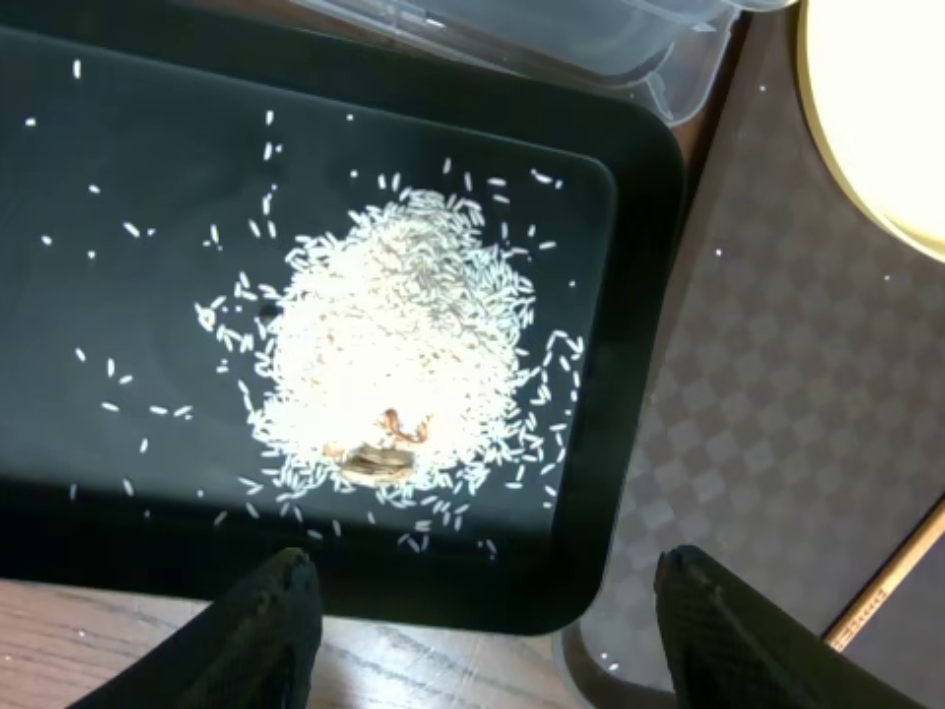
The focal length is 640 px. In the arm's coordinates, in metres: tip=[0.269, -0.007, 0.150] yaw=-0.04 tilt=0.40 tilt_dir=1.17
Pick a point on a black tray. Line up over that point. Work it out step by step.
Black tray: at (12, 302)
Going straight down, the gripper lands at: (422, 408)
Offset right in the image ≈ -0.146 m
Offset up in the image ≈ 0.039 m
Image right, in the arm's axes = (cos(yaw), sin(yaw)) = (cos(-0.04), sin(-0.04)) = (0.999, -0.040)
Image up, in the arm's axes = (-sin(yaw), cos(yaw)) = (0.040, 0.999)
Move = offset right * image right + offset up * image up = -0.146 * (0.999, -0.040) + 0.039 * (0.040, 0.999) = (-0.144, 0.045) m
Target = tip + move = (0.269, -0.007) + (-0.144, 0.045) = (0.125, 0.038) m
Distance to move = sqrt((-0.144)^2 + 0.045^2) = 0.151 m
Lined up before moving (within 0.02 m)? 0.151 >= 0.02, so no
